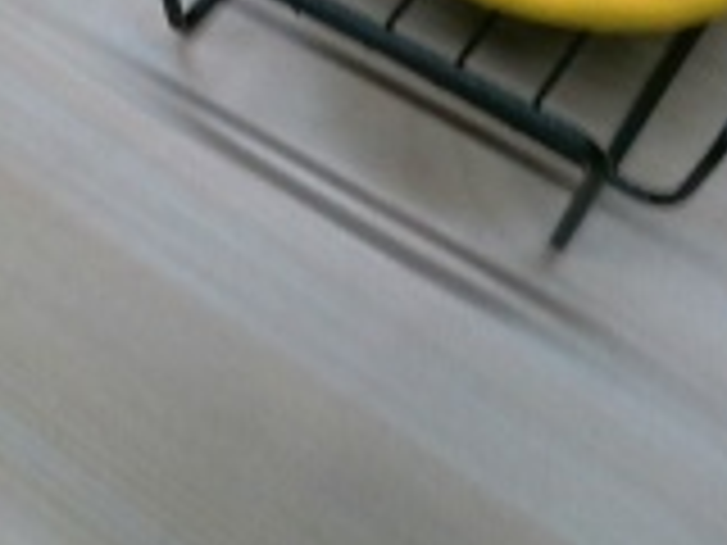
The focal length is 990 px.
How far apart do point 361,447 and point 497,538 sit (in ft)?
0.106

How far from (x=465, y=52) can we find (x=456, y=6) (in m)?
0.016

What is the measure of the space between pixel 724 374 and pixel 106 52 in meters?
0.163

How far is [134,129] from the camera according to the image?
23.7cm

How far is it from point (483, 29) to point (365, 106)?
0.036 metres

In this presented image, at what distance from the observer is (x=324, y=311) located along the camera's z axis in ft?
0.730

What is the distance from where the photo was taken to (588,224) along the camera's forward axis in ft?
0.767

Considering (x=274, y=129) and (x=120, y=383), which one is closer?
(x=120, y=383)

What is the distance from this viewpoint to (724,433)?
8.56 inches

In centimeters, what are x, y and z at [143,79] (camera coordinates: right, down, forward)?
(-5.6, -4.9, 24.3)

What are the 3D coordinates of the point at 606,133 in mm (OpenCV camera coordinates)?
(57, -33, 243)

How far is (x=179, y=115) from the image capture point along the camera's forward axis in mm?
239

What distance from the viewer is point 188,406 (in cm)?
21.3

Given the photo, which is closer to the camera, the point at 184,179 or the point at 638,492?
the point at 638,492

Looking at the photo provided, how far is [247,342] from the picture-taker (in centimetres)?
21.9

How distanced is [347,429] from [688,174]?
3.92 inches

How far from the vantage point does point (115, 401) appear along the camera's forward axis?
212 mm

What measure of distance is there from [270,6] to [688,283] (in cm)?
12.1

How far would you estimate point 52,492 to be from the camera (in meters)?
0.204

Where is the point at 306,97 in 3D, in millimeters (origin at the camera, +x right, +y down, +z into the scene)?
(-15, -43, 243)

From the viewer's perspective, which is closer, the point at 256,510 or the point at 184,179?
the point at 256,510
